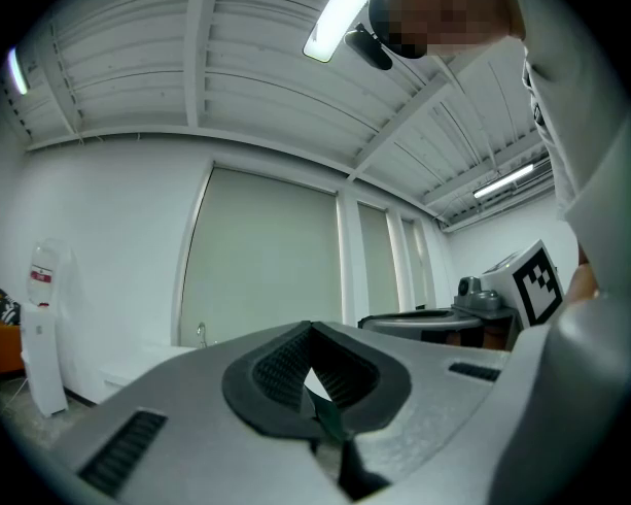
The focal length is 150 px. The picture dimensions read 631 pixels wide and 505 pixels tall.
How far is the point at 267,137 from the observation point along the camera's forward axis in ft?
4.509

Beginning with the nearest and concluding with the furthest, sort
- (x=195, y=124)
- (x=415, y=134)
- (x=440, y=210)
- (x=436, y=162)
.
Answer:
(x=195, y=124) → (x=415, y=134) → (x=436, y=162) → (x=440, y=210)

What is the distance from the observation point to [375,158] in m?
1.673

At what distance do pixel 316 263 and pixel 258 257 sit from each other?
60.3cm

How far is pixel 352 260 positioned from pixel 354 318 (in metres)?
0.622

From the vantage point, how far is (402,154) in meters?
1.827

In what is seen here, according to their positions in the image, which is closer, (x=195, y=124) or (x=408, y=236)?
(x=195, y=124)

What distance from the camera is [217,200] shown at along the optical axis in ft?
4.432

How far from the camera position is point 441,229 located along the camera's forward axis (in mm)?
3358

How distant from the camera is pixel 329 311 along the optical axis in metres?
1.559

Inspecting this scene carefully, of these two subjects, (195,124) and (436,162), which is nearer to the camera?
(195,124)

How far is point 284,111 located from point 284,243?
139.6cm

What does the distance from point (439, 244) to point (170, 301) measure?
4407 millimetres

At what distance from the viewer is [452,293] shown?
2.694 m

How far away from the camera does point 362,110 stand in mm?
1265

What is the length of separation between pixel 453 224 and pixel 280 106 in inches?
181.31

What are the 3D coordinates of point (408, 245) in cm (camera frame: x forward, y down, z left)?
(262.4, -11.8, -170.8)

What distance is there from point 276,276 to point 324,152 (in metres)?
1.578

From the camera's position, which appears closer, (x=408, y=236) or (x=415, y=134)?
(x=415, y=134)

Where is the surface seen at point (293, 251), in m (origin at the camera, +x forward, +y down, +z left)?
(1.575, -0.005, 0.222)

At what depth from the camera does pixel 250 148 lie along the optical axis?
1485mm

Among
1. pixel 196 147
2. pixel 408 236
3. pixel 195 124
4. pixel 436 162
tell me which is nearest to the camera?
pixel 195 124

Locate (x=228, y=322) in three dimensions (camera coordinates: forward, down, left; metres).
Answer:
(1.111, 0.576, 0.714)
